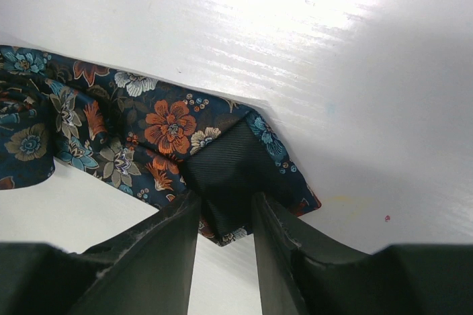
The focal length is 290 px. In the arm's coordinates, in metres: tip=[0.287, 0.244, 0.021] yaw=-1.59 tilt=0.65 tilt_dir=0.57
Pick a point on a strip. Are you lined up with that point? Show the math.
Strip: pixel (82, 121)
Spot straight below the gripper: (227, 193)
Gap right in the image ≈ -0.088 m
Gap up in the image ≈ 0.032 m
Image right, in the arm's axes = (cos(yaw), sin(yaw)) = (cos(-1.59), sin(-1.59)) = (-0.019, -1.000)
Image up, in the arm's axes = (-sin(yaw), cos(yaw)) = (1.000, -0.019)
Move = gap right × image right + gap up × image up = -0.088 × (-0.019, -1.000) + 0.032 × (1.000, -0.019) = (0.034, 0.087) m
New position = tip + move = (0.287, 0.244) + (0.034, 0.087) = (0.321, 0.331) m
Length of the move = √(0.034² + 0.087²) = 0.093 m
Lined up (within 0.02 m)? 0.093 ≥ 0.02, so no
